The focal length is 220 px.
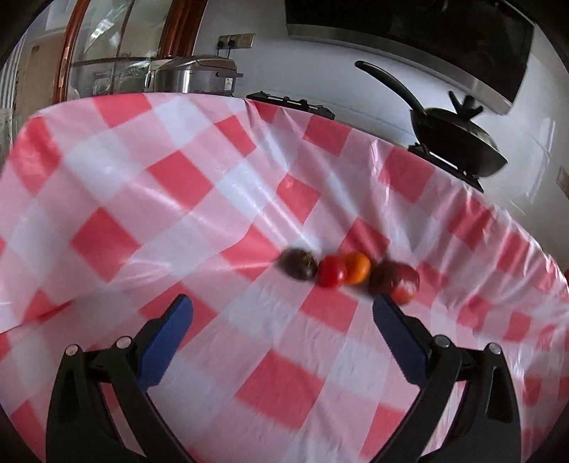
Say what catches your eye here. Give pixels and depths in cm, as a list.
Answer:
- black frying pan (459,139): 32.3 cm
- metal cooker (194,75): 62.0 cm

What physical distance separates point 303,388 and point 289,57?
42.75 inches

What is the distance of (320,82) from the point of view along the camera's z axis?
29.19 inches

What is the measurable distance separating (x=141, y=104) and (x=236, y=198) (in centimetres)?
15.3

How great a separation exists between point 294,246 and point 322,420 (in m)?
0.20

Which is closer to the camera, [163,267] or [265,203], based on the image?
[163,267]

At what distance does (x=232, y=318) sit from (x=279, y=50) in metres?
1.07

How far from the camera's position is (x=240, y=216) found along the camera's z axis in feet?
0.77

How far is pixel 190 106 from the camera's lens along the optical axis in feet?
0.69

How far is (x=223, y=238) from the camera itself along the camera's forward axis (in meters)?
0.22

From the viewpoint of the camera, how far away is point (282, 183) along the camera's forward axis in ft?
0.97

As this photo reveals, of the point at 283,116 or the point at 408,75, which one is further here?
the point at 408,75

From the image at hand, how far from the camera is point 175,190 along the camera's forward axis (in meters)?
0.18

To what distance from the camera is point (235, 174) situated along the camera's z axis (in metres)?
0.24

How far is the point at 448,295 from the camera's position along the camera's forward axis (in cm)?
25.8

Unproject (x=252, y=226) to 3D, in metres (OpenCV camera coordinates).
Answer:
(-0.035, -0.008, 0.245)

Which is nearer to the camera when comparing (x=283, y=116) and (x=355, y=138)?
(x=355, y=138)

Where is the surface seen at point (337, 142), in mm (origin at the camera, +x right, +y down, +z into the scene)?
(69, -118, 259)
